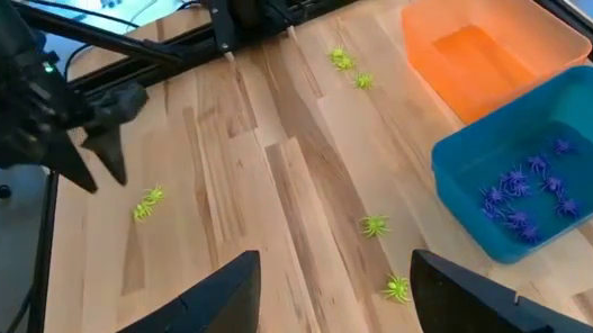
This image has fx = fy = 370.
Measured against the claw, the yellow-green spider decoration at pixel (397,285) lies right.
With respect to the gripper tips, the lateral displacement of the teal bin at pixel (583,111) is 0.28 m right.
To aim directly at the teal bin at pixel (583,111), the end effector must shift, in its own camera frame, up.
Seen from the camera, the yellow-green spider decoration at pixel (397,285) lies at a depth of 0.36 m.
